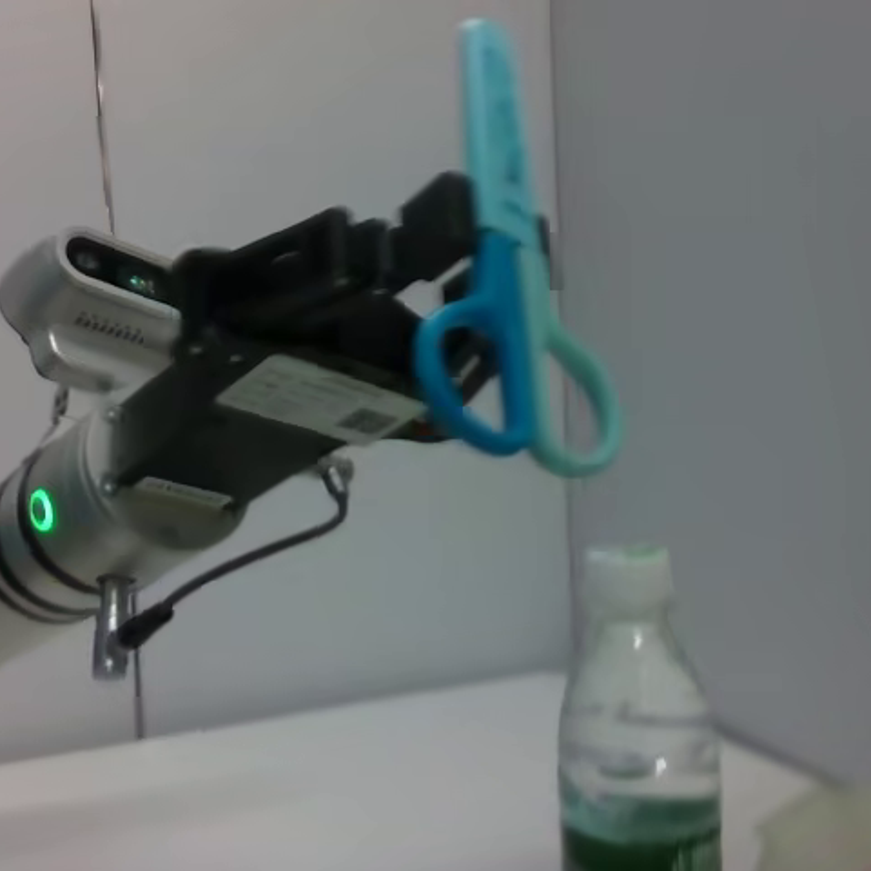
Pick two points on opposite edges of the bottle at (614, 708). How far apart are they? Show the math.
Real size ≈ 5.3 cm
Endpoints: (561, 708), (708, 708)
Size in the image = 708 - 561 = 147 px
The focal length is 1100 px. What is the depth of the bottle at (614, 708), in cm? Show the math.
Distance from the camera = focal length · real size / size in the image = 1100 · 5.3 / 147 = 39.7 cm
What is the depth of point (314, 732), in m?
0.788
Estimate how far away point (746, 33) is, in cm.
68.9
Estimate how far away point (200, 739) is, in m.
0.783
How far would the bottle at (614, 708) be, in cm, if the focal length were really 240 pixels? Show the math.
Distance from the camera = focal length · real size / size in the image = 240 · 5.3 / 147 = 8.7 cm
